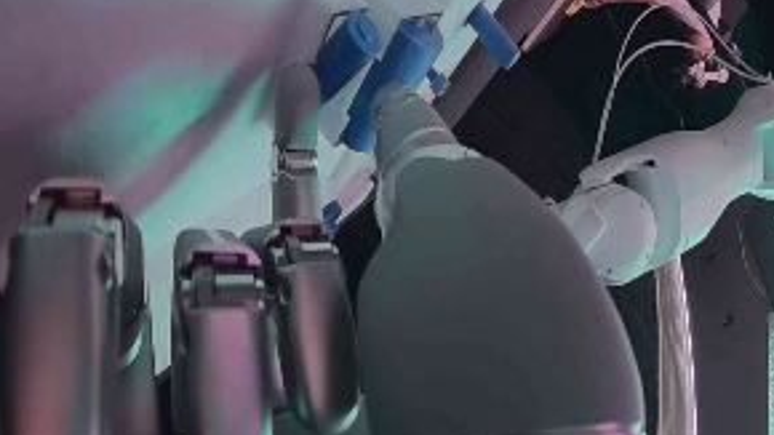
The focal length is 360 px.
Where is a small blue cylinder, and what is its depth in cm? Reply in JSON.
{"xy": [358, 41], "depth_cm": 10.8}
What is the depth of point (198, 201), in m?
0.149
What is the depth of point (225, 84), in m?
0.110
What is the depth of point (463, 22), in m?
0.235
